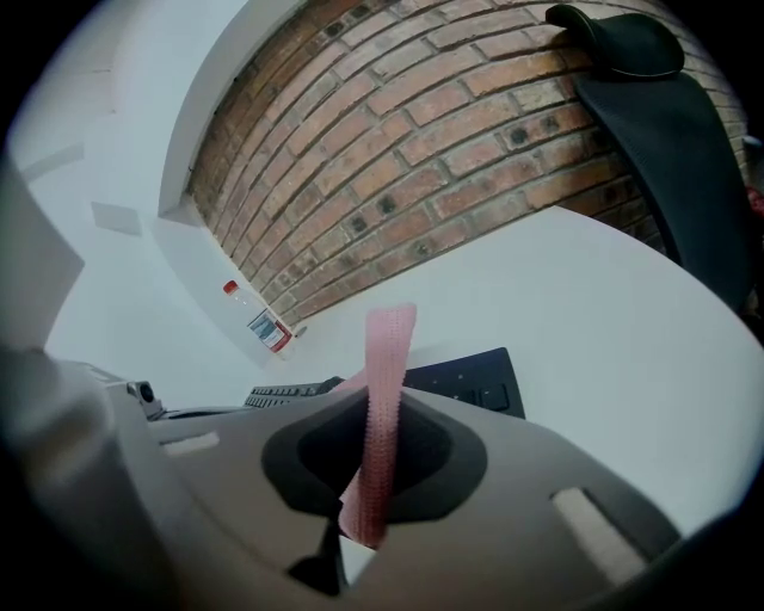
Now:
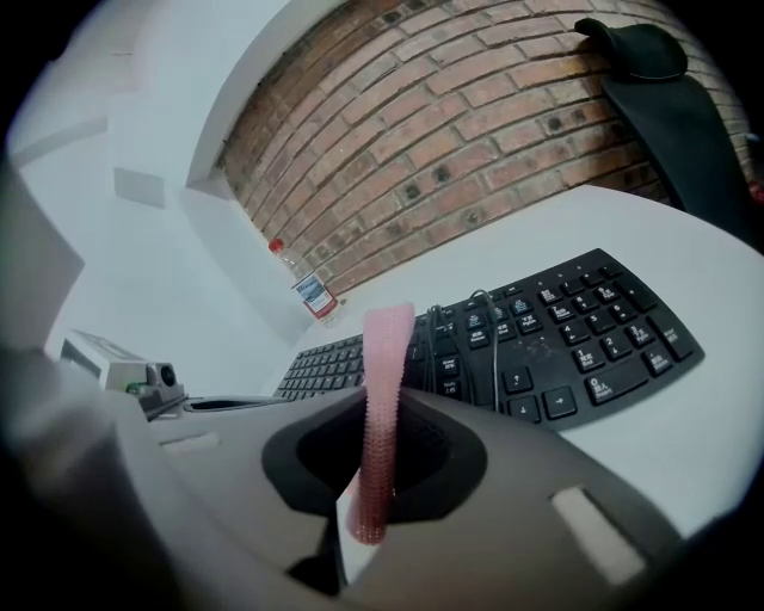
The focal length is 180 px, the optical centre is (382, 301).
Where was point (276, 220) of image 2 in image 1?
[241, 247]
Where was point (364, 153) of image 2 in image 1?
[310, 185]
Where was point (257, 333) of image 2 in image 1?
[229, 357]
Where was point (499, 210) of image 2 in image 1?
[451, 240]
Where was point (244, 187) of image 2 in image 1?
[211, 215]
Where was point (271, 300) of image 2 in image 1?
[242, 325]
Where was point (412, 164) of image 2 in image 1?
[356, 195]
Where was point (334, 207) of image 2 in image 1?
[289, 238]
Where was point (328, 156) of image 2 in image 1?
[279, 189]
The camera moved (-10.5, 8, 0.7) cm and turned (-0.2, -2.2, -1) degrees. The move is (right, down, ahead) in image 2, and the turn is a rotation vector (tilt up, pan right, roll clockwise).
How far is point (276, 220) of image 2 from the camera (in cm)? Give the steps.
Match in image 1: (241, 247)
Lens distortion: too large to triangulate
Depth by eye ≈ 52.8 cm
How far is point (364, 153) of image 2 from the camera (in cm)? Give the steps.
Match in image 1: (310, 185)
Lens distortion: too large to triangulate
Depth by eye ≈ 35.6 cm
